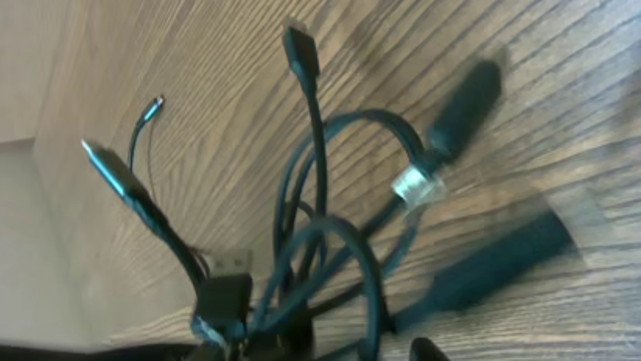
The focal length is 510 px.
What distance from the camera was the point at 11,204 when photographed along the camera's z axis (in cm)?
88.5

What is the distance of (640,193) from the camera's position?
0.564ft

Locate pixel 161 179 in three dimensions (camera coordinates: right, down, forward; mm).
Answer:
(-155, -1, 496)

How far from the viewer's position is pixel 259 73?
0.33m

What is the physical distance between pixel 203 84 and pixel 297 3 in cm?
13.4

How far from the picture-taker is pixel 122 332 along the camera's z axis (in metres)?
0.74

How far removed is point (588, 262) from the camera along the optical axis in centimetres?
19.2

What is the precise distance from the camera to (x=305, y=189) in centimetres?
31.8

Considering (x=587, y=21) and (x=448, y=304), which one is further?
(x=448, y=304)

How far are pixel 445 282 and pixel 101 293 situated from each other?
2.209ft

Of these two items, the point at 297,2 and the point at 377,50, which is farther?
the point at 297,2

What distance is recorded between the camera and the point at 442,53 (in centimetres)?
22.0

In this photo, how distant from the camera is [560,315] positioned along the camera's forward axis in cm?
20.5

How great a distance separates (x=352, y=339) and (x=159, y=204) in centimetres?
28.1

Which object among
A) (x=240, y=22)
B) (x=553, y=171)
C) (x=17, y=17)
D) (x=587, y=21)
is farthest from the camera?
(x=17, y=17)

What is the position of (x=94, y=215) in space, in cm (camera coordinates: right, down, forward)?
(-31.9, 4.9, 71.7)

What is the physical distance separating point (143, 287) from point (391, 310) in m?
0.42

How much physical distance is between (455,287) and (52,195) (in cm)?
84.1

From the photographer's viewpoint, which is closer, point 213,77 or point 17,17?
point 213,77

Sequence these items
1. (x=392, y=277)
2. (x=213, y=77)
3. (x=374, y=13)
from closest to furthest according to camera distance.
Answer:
(x=374, y=13)
(x=392, y=277)
(x=213, y=77)

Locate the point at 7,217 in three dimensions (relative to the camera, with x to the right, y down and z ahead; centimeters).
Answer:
(-54.0, 6.3, 87.6)

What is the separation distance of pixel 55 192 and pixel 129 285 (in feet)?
1.05

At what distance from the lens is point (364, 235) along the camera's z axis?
0.28 meters
